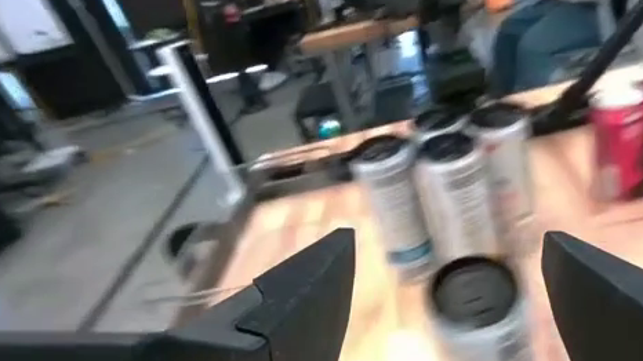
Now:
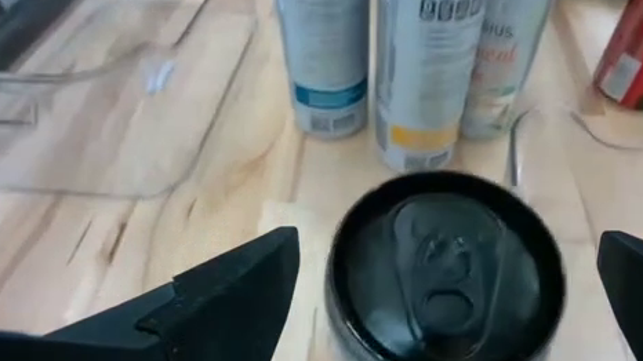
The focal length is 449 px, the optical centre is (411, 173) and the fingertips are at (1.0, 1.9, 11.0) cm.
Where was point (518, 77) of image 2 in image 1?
[525, 205]
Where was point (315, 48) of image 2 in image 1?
[395, 225]
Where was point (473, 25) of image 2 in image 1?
[480, 185]
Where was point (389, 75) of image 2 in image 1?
[442, 228]
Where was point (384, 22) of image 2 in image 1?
[430, 199]
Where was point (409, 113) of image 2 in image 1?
[461, 247]
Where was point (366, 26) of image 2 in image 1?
[420, 205]
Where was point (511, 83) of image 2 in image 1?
[523, 210]
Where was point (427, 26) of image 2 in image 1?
[454, 194]
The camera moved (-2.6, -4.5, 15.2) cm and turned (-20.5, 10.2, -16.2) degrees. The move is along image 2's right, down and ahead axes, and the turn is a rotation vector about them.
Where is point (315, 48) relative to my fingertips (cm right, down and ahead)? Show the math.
Same point in image 1: (395, 225)
Lens distortion: small
Without the rotation = (395, 225) rotated by (20.5, -10.2, 16.2) degrees = (321, 44)
Disparity in x = 321 - 315 = 6 px, too small to triangulate
Estimated depth ≈ 27.0 cm
Right of the camera = (x - centre x) · depth / focal length = (315 - 411) · 27.0 / 449 = -5.8 cm
Down from the camera = (y - centre y) · depth / focal length = (48 - 173) · 27.0 / 449 = -7.5 cm
Offset = (right, down, depth) - fingertips = (-5.8, -7.5, 27.0) - (1.0, 1.9, 11.0) = (-6.8, -9.4, 16.0) cm
Would the fingertips close on that exact spot? no
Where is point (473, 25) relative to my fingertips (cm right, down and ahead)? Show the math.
Same point in image 1: (480, 185)
Lens distortion: small
Without the rotation = (480, 185) rotated by (20.5, -10.2, 16.2) degrees = (418, 30)
Disparity in x = 418 - 473 = -55 px
Pixels from centre = 418 - 411 = 7 px
Depth = (focal length · move right - pixels from centre · move ahead) / disparity = (449 · (-2.6) - 7 · 15.2) / (-55) = (-1167.4 - 106.4) / (-55) = -1273.8 / (-55) = 23.2 cm
Right of the camera = (x - centre x) · depth / focal length = (473 - 411) · 23.2 / 449 = 3.2 cm
Down from the camera = (y - centre y) · depth / focal length = (25 - 173) · 23.2 / 449 = -7.6 cm
Offset = (right, down, depth) - fingertips = (3.2, -7.6, 23.2) - (1.0, 1.9, 11.0) = (2.2, -9.5, 12.2) cm
Would the fingertips close on that exact spot? no
